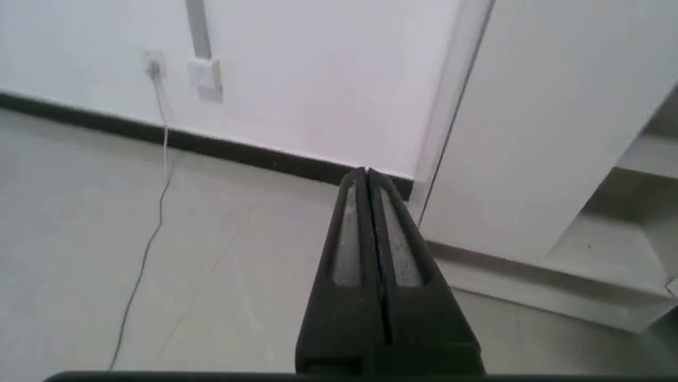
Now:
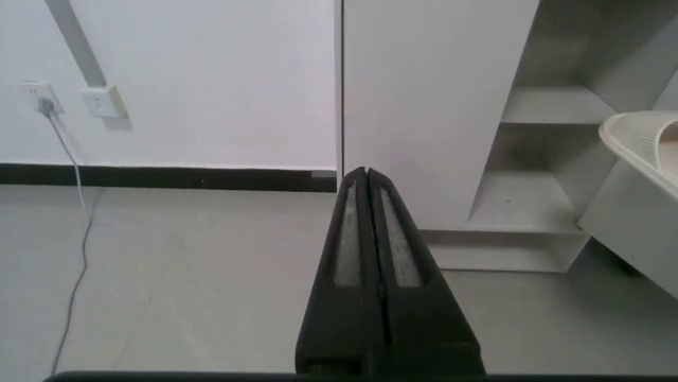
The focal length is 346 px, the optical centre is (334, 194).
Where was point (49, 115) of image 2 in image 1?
[154, 77]
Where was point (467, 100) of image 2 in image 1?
[585, 138]
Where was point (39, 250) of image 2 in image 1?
[122, 200]
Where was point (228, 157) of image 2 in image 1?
[306, 146]
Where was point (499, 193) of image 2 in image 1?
[580, 236]
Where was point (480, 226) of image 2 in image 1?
[556, 266]
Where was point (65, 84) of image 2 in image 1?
[175, 51]
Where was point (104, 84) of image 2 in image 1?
[209, 57]
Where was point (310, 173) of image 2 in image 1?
[382, 176]
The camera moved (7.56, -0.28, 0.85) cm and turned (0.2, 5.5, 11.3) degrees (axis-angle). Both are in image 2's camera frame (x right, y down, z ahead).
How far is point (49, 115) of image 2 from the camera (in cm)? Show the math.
Same point in image 1: (154, 77)
Lens distortion: small
Corrected for the turn = (154, 77) rotated by (-0.2, -5.5, -11.3) degrees = (89, 114)
Shift in x = 89 - 49 = 40 px
Pixels from centre = 89 - 334 = -245 px
Depth = (focal length × move right - pixels from centre × move ahead) / shift = (346 × 7.56 - (-245) × 0.85) / 40 = (2615.76 - (-208.25)) / 40 = 2824.01 / 40 = 70.6 cm
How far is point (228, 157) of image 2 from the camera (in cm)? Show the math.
Same point in image 1: (306, 146)
Lens distortion: small
Corrected for the turn = (306, 146) rotated by (-0.2, -5.5, -11.3) degrees = (264, 156)
Shift in x = 264 - 228 = 36 px
Pixels from centre = 264 - 334 = -70 px
Depth = (focal length × move right - pixels from centre × move ahead) / shift = (346 × 7.56 - (-70) × 0.85) / 36 = (2615.76 - (-59.5)) / 36 = 2675.26 / 36 = 74.3 cm
